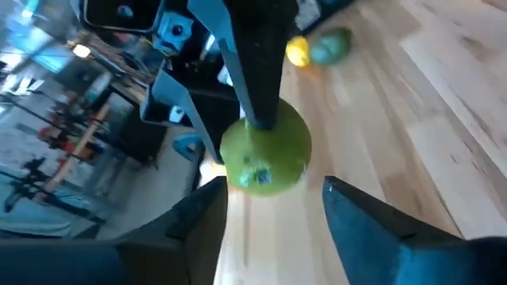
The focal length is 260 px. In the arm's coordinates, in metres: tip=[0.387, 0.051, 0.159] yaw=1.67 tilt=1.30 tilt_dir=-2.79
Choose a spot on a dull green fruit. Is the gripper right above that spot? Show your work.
Dull green fruit: pixel (264, 154)
Where the gripper would land: below the image
Gap right in the image: about -0.001 m
Gap up in the image: about 0.015 m
Image right, in the arm's axes = (cos(yaw), sin(yaw)) = (cos(1.67), sin(1.67)) = (-0.099, 0.995)
Image up, in the arm's axes = (-sin(yaw), cos(yaw)) = (-0.995, -0.099)
Move = gap right * image right + gap up * image up = -0.001 * (-0.099, 0.995) + 0.015 * (-0.995, -0.099) = (-0.015, -0.002) m
Goal = tip + move = (0.387, 0.051) + (-0.015, -0.002) = (0.372, 0.049) m
Distance to move = sqrt((-0.015)^2 + (-0.002)^2) = 0.015 m
Lined up (within 0.02 m)? 0.015 < 0.02, so yes
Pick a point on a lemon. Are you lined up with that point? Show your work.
Lemon: pixel (298, 46)
Where the gripper would land: below the image
Gap right in the image: about -0.006 m
Gap up in the image: about 0.397 m
Image right, in the arm's axes = (cos(yaw), sin(yaw)) = (cos(1.67), sin(1.67)) = (-0.099, 0.995)
Image up, in the arm's axes = (-sin(yaw), cos(yaw)) = (-0.995, -0.099)
Move = gap right * image right + gap up * image up = -0.006 * (-0.099, 0.995) + 0.397 * (-0.995, -0.099) = (-0.394, -0.045) m
Goal = tip + move = (0.387, 0.051) + (-0.394, -0.045) = (-0.007, 0.006) m
Distance to move = sqrt((-0.394)^2 + (-0.045)^2) = 0.397 m
Lined up (within 0.02 m)? 0.397 >= 0.02, so no
